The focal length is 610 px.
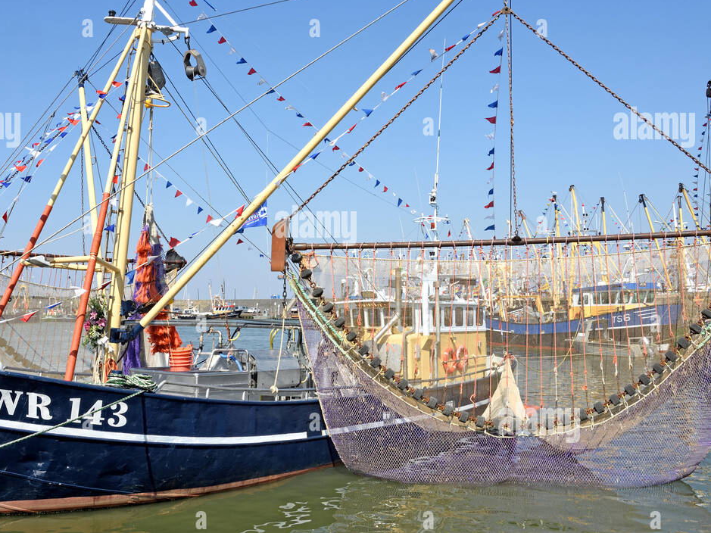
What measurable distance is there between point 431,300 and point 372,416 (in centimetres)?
506

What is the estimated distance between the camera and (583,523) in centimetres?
1013

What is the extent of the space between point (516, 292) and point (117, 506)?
29.9 ft

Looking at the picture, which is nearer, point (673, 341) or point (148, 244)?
point (673, 341)

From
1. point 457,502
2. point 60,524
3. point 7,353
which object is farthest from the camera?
point 7,353

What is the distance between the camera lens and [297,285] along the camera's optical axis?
1101 cm

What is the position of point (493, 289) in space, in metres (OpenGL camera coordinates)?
(2.87, -0.48, -13.02)

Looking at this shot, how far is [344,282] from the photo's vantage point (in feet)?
39.7

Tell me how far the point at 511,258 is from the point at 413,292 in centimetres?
369

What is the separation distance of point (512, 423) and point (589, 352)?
134 inches

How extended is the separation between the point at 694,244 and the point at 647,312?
1632mm

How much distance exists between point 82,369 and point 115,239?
5.62 metres

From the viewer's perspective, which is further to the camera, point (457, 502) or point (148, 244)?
point (148, 244)

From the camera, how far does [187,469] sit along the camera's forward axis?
10.8m

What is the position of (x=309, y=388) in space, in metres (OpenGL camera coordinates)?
(-1.00, -2.62, -13.10)

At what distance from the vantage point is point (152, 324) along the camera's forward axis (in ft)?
44.4

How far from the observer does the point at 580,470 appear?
11281 mm

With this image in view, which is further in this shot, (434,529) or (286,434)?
(286,434)

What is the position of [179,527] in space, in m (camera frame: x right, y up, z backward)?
(-2.84, -4.21, -9.73)

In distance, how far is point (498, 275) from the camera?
1278 centimetres

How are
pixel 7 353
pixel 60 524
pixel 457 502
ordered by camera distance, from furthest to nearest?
pixel 7 353
pixel 457 502
pixel 60 524

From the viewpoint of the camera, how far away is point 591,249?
11.0 meters

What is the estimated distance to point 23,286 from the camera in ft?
42.1
